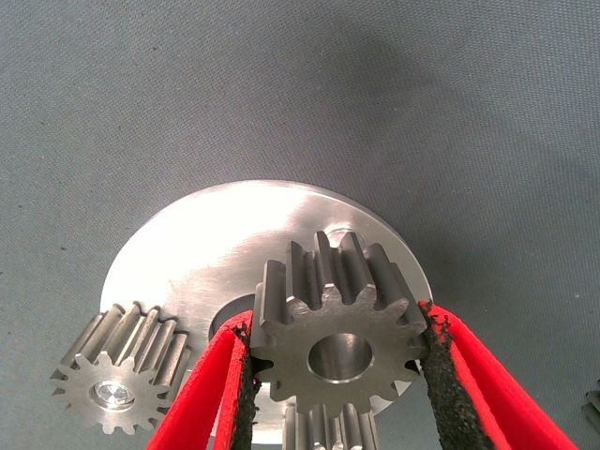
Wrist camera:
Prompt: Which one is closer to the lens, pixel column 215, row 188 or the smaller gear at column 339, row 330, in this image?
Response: The smaller gear at column 339, row 330

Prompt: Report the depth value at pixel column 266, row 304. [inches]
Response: ~3.2 inches

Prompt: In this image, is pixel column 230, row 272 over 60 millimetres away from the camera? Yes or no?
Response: Yes

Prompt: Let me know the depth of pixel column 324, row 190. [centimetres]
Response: ~12.9 centimetres

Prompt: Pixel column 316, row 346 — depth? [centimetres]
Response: ~8.8 centimetres

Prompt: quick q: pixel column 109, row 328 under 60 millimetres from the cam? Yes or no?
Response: No

